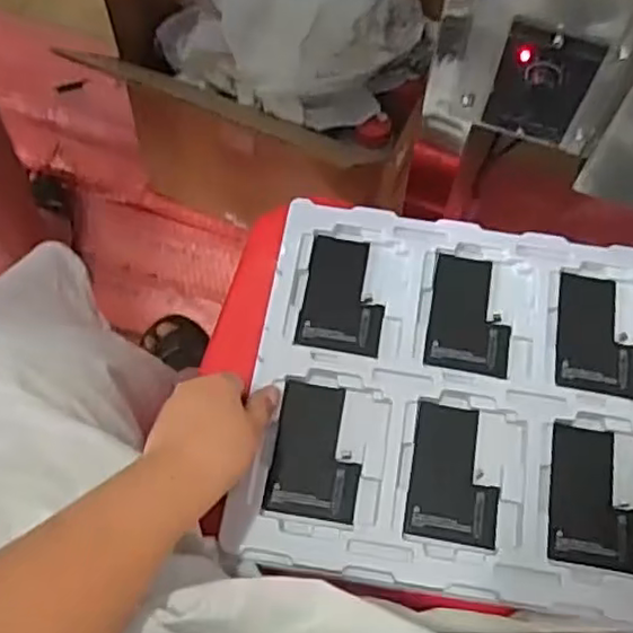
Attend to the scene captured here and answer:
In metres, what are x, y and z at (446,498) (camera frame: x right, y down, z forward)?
(0.092, 0.129, 0.506)

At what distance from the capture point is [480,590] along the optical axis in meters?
0.470

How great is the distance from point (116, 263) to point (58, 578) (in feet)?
2.711

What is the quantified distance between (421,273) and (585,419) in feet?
0.538

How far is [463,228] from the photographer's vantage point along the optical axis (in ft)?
1.875

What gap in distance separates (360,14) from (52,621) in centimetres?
75.5

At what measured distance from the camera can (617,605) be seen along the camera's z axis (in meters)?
0.476

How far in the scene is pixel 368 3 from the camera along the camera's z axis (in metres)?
0.854

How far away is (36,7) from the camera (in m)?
1.275

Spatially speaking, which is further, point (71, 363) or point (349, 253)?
point (349, 253)

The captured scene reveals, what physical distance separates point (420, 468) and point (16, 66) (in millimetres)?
1066

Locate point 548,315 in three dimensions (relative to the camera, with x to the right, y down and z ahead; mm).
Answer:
(182, -1, 551)

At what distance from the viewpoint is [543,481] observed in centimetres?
50.2

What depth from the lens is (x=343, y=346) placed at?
54.3 centimetres

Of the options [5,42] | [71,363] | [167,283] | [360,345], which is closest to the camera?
[71,363]

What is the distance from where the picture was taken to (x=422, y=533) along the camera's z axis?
1.627ft

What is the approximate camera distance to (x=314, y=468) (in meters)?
0.512

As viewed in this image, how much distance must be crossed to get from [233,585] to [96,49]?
1.149 m

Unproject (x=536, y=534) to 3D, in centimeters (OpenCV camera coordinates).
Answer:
(15.1, 14.9, 48.7)

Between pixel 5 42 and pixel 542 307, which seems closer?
pixel 542 307

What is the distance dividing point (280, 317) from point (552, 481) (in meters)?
0.232

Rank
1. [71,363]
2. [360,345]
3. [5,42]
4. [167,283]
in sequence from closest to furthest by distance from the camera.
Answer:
[71,363]
[360,345]
[167,283]
[5,42]

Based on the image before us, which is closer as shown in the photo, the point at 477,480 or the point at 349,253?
the point at 477,480
